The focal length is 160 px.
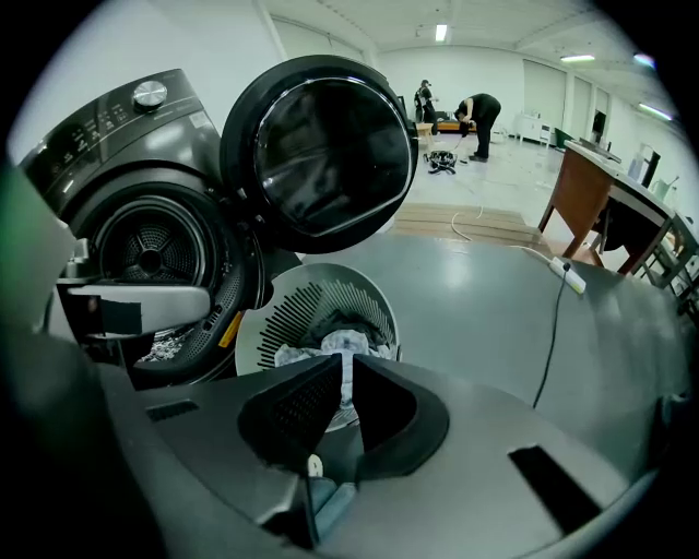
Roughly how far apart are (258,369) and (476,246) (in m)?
0.915

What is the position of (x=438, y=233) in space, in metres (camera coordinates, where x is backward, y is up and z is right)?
(-0.866, 0.252, 0.512)

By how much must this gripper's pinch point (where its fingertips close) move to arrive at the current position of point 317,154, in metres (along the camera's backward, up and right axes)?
(-0.165, 0.288, -0.055)

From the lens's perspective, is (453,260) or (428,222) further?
(428,222)

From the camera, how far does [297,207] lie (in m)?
0.308

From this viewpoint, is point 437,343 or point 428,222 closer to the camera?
point 437,343

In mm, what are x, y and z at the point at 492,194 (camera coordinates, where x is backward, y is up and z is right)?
(-1278, 843, 1465)

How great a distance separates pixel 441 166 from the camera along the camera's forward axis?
1880 mm

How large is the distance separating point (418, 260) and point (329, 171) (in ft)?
1.719

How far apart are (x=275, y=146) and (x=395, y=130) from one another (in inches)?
10.06

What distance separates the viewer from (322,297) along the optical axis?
1.575 ft

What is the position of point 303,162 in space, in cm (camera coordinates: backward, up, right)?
(-26.8, 21.6, -8.7)

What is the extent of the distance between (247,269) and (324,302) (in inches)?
9.50

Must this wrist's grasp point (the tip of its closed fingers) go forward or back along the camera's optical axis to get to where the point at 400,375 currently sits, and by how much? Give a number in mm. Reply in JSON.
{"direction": "back", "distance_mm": 30}

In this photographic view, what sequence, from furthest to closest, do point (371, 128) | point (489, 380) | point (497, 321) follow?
point (497, 321) → point (489, 380) → point (371, 128)

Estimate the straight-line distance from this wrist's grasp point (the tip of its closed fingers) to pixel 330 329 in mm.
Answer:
370

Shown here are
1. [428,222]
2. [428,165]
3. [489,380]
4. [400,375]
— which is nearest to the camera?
[400,375]

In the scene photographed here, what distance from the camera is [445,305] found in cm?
51.4

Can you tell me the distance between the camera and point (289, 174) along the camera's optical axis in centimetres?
26.9

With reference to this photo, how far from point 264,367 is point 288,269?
0.944 ft

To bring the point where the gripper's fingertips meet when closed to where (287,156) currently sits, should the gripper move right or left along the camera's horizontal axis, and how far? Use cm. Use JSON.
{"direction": "left", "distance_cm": 10.5}

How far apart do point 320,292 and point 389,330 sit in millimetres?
226

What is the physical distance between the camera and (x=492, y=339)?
391 mm

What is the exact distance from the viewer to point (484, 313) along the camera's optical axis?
446mm

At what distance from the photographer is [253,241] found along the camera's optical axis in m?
0.381

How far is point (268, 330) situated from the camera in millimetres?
403
